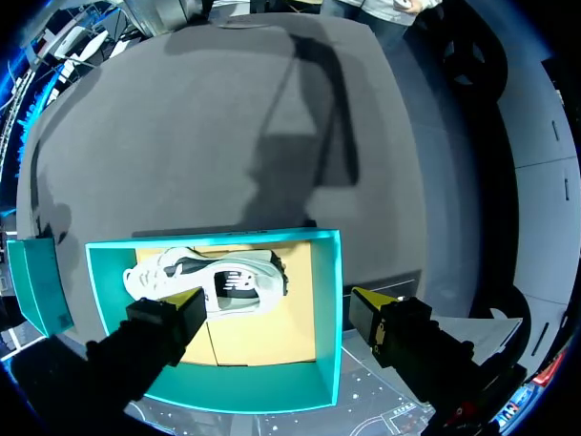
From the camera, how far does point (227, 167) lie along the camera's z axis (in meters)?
0.347

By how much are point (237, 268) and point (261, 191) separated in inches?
5.93

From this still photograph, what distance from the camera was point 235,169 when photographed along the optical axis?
348mm

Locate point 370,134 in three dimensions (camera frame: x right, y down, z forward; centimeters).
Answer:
(17.0, -17.5, 37.8)

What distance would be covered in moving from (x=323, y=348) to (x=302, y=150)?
35.7cm

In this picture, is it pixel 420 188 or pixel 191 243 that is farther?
pixel 420 188

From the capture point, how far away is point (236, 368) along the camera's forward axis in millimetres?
324

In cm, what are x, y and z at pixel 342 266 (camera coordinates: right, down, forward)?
(9.9, 9.2, 36.7)

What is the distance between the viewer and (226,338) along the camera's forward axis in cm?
33.5

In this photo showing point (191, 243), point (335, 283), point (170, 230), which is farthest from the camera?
point (170, 230)

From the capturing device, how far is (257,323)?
0.343 metres

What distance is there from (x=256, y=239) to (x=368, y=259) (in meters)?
0.256

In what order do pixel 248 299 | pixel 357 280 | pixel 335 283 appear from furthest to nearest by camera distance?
pixel 357 280 → pixel 248 299 → pixel 335 283

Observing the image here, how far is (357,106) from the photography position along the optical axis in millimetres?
376

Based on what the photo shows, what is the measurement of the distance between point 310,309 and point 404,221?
0.264 meters

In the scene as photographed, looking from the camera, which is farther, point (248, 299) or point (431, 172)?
point (431, 172)

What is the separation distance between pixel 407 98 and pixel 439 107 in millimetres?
137

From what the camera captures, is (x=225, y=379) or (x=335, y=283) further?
(x=225, y=379)

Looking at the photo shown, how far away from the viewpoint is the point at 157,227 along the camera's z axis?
1.085 feet

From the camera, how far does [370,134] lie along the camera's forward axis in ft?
1.240

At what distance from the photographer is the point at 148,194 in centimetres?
32.9

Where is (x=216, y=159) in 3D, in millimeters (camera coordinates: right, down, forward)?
(-137, -108, 345)

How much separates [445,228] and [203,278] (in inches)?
20.96
